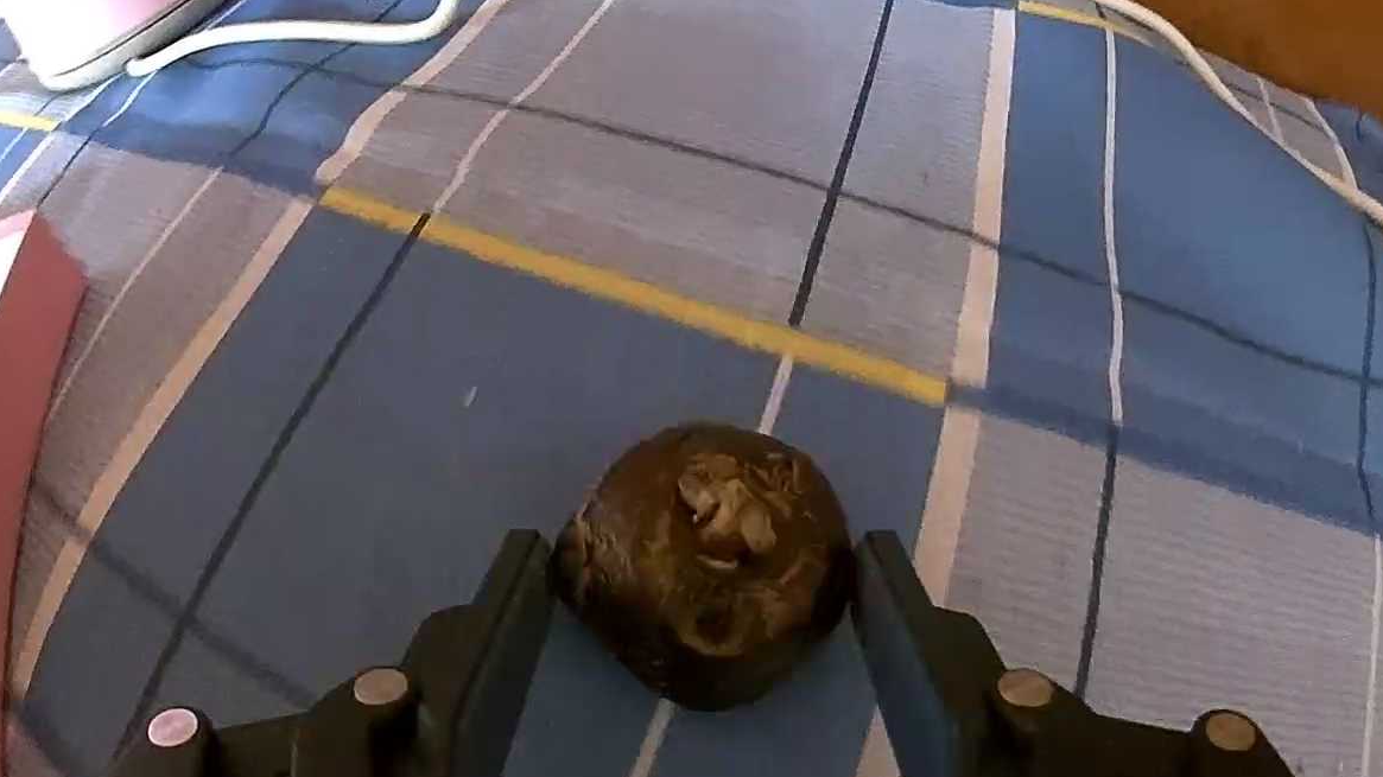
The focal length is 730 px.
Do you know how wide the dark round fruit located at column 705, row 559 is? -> 1.8 in
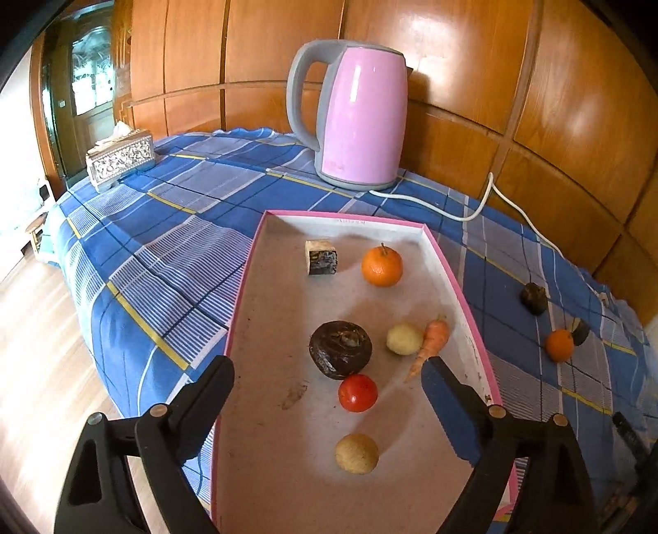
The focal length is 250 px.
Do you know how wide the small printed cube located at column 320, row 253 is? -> 1.1 in
